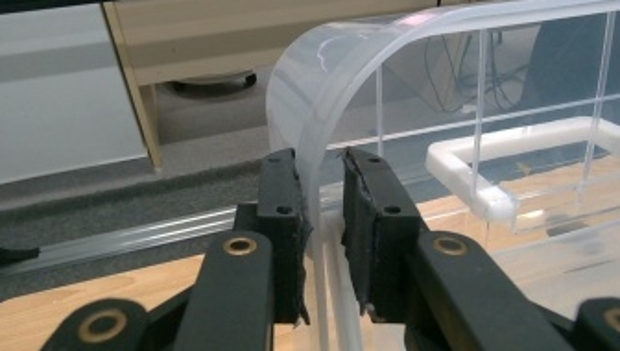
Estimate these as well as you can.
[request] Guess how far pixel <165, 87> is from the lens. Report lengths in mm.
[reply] 1829 millimetres.
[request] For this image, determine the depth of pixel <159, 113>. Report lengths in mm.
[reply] 1666 millimetres.
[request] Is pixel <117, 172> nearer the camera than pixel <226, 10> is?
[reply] No.
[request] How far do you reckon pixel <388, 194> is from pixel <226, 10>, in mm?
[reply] 1209 millimetres.
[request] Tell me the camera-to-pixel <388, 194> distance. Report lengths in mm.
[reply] 86 millimetres.
